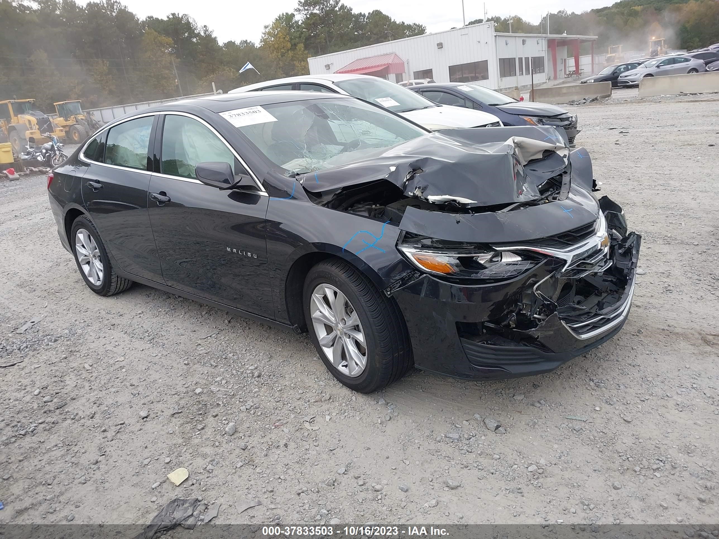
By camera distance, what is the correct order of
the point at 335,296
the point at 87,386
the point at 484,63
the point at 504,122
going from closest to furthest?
the point at 335,296, the point at 87,386, the point at 504,122, the point at 484,63

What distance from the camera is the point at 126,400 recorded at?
360 centimetres

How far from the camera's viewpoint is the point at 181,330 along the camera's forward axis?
453 cm

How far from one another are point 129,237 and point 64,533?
2.59m

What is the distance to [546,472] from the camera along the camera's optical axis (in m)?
2.57

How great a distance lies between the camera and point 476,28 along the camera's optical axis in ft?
130

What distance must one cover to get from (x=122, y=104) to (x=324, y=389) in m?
62.7

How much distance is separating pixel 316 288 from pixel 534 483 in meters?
1.58

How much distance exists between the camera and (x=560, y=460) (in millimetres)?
2631

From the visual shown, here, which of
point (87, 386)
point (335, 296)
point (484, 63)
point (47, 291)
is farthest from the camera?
point (484, 63)

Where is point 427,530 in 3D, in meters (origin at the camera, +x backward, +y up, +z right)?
(-2.34, -1.10, 0.29)

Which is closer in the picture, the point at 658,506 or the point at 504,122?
the point at 658,506

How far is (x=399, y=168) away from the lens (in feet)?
9.87

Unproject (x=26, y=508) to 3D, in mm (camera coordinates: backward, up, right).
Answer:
(-2742, -1184, -1649)

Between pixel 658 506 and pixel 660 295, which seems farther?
pixel 660 295

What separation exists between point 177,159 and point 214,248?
0.82 meters

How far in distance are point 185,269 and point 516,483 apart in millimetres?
2763

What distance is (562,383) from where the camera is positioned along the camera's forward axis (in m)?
3.23

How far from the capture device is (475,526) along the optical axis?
7.62 ft

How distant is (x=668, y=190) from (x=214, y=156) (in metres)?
5.68

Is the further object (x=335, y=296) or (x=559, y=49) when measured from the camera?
(x=559, y=49)

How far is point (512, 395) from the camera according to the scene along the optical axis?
3197mm

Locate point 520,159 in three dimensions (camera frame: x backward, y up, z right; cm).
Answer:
(-325, 64, 94)
